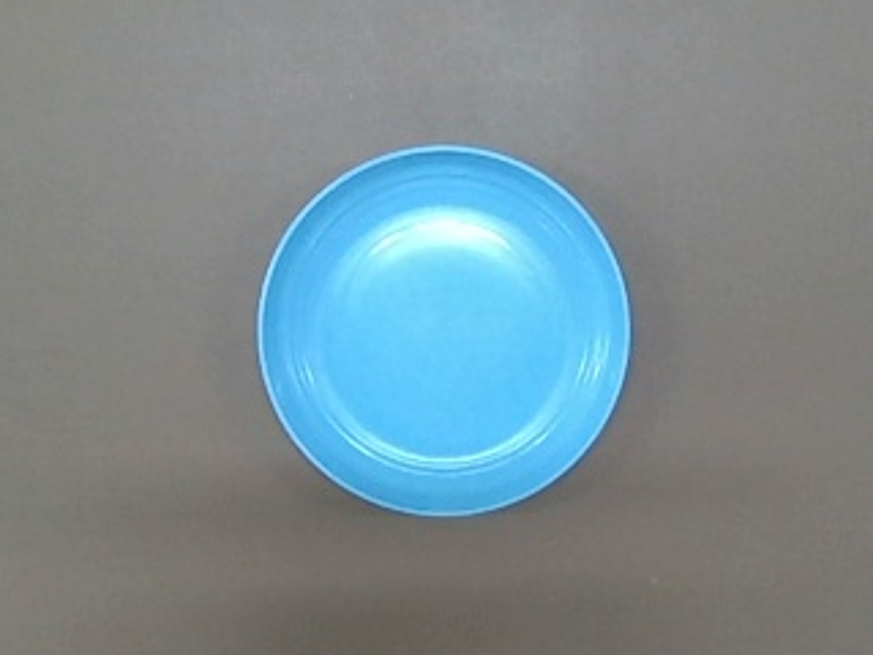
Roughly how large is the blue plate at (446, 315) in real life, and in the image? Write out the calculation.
Physical span ≈ 19.7 cm
Edges: (314, 461), (574, 201)
Apparent span = sqrt((574 - 314)^2 + (461 - 201)^2) = 368 px
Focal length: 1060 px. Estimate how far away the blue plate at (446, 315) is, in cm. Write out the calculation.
Depth = focal length * physical span / apparent span = 1060 * 19.7 / 368 = 56.7 cm
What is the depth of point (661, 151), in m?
0.572
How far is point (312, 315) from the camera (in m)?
0.573
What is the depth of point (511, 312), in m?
0.578
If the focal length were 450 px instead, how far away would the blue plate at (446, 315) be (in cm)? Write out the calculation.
Depth = focal length * physical span / apparent span = 450 * 19.7 / 368 = 24.1 cm
